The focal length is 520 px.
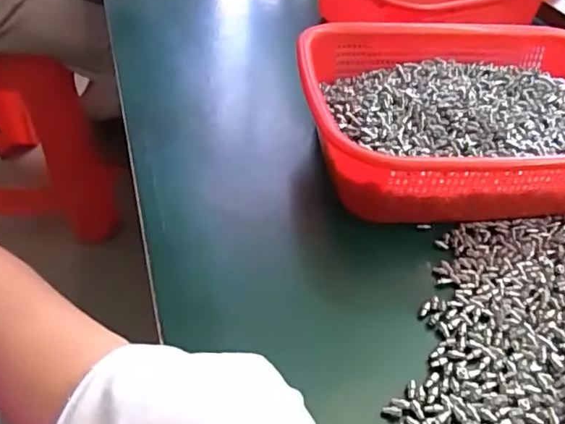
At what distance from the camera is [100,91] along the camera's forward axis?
3.815 feet

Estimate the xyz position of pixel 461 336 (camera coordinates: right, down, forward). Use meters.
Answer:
(0.104, 0.072, 0.295)

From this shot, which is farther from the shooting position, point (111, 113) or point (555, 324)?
point (111, 113)

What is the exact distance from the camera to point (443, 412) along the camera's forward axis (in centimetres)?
26.0

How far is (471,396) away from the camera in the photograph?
0.267m

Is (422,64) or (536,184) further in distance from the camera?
(422,64)

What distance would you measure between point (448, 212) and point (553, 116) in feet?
0.465

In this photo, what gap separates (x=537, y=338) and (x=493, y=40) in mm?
299

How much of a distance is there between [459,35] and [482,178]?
0.199 meters

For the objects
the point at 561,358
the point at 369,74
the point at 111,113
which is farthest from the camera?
the point at 111,113

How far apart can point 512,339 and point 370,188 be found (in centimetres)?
12.5

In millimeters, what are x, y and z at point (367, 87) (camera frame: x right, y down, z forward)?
(72, -103, 422)

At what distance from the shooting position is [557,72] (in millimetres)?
458

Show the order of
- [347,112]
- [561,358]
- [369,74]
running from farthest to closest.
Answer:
[369,74] → [347,112] → [561,358]

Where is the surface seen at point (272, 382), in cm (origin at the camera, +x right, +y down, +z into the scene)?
(-0.3, 7.2, 22.8)

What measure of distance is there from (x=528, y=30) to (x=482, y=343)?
328 mm

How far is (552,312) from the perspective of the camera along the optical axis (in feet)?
0.993

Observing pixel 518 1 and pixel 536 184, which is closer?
pixel 536 184

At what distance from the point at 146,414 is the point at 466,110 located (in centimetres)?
32.0

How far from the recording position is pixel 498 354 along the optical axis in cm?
28.6

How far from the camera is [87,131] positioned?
4.228ft

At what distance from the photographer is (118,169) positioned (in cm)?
136.6

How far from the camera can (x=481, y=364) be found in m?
0.282
